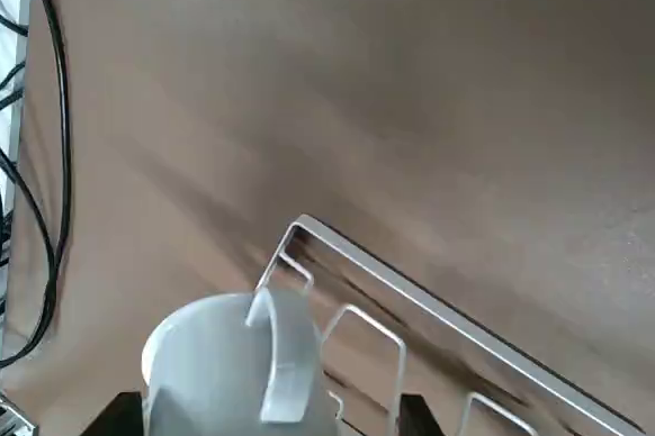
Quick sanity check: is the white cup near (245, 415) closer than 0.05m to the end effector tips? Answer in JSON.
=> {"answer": true}
